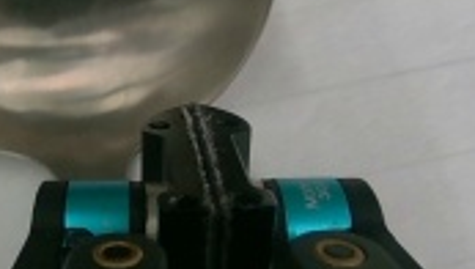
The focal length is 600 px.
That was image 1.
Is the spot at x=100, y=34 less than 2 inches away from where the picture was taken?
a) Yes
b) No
b
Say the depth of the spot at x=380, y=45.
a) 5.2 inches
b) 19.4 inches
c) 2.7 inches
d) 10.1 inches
a
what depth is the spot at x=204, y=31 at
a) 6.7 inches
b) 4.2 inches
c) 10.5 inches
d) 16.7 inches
b
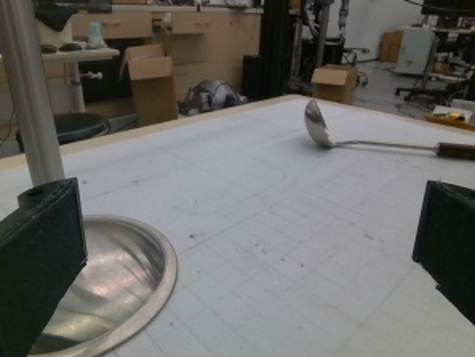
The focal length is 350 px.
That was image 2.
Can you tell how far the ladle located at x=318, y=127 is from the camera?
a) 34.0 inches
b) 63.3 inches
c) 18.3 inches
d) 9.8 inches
c
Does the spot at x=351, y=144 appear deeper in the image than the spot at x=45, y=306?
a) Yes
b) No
a
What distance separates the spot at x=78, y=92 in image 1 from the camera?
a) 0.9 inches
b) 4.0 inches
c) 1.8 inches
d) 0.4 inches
b
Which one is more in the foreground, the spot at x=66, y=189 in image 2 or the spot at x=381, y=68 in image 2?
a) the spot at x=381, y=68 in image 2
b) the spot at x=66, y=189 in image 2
b
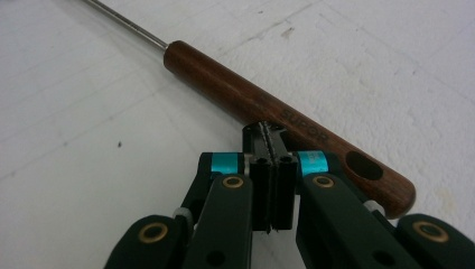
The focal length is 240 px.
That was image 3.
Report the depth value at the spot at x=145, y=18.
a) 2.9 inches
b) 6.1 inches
b
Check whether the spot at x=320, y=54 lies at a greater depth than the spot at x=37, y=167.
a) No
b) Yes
b
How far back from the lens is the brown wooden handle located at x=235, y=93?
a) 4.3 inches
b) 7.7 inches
a
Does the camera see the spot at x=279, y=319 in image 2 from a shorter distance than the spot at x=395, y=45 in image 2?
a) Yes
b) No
a
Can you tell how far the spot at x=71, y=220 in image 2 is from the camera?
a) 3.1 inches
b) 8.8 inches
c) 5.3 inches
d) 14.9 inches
a
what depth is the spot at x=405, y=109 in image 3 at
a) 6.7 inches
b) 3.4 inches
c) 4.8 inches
c
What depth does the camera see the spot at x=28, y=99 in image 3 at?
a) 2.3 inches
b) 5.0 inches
b
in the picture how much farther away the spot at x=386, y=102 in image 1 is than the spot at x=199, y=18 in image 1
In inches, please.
0.8 inches
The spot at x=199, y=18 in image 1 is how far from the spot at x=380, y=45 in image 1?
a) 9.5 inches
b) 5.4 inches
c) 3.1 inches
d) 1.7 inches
d
